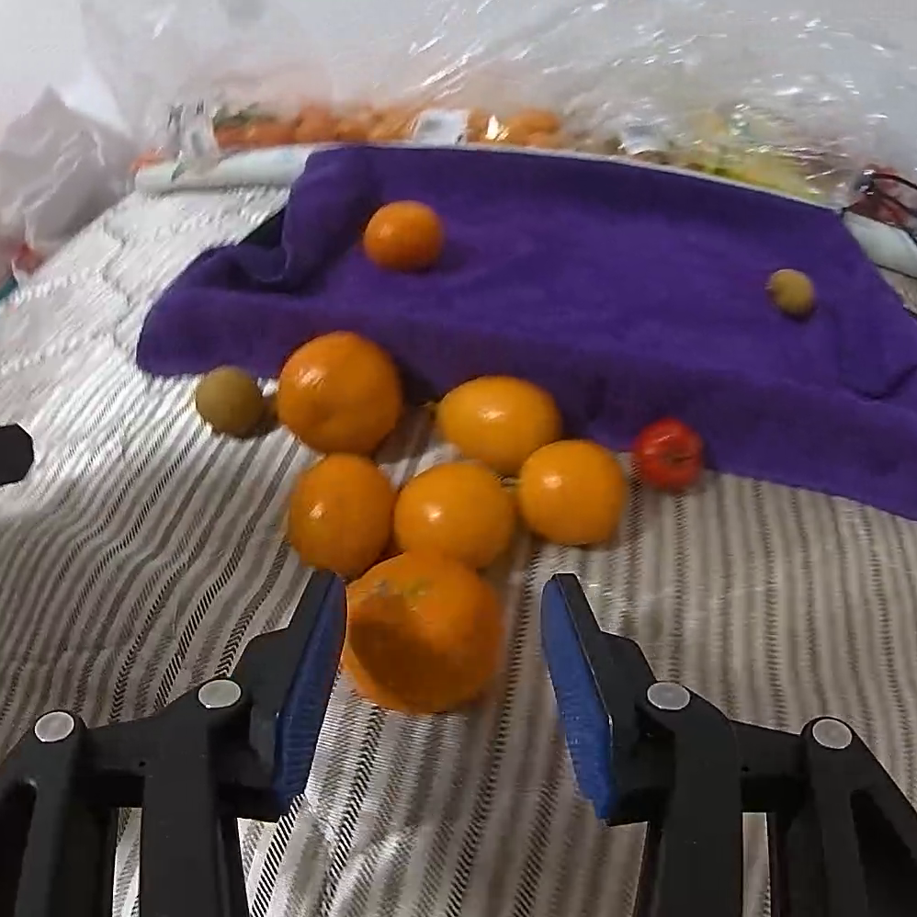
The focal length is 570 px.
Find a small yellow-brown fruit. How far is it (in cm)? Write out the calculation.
Pixel: (231, 404)
Opposite edges: (208, 424), (254, 378)
Apparent size = √((254 - 208)² + (424 - 378)²) = 65 px
True size ≈ 2.5 cm
Distance from the camera = focal length × true size / apparent size = 570 × 2.5 / 65 = 21.9 cm
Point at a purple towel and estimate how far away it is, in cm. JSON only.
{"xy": [614, 284], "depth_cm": 27.2}
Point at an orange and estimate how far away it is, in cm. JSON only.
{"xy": [424, 628], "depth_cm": 12.3}
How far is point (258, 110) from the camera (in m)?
0.44
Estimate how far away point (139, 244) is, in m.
0.38
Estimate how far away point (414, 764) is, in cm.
13.0
